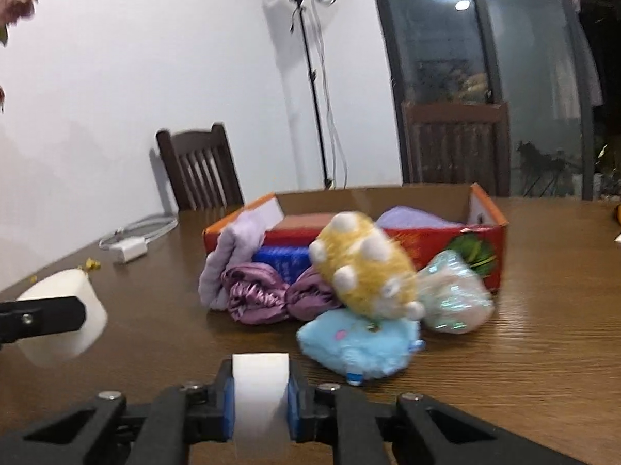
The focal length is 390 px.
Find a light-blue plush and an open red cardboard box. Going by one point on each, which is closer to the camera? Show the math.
Light-blue plush: at (357, 341), depth ≈ 24.7 cm
Open red cardboard box: at (435, 237), depth ≈ 33.2 cm
Depths: 24.7 < 33.2
Closer to the camera: light-blue plush
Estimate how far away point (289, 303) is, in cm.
33.3
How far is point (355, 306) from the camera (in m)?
0.249
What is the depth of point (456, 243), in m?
0.326
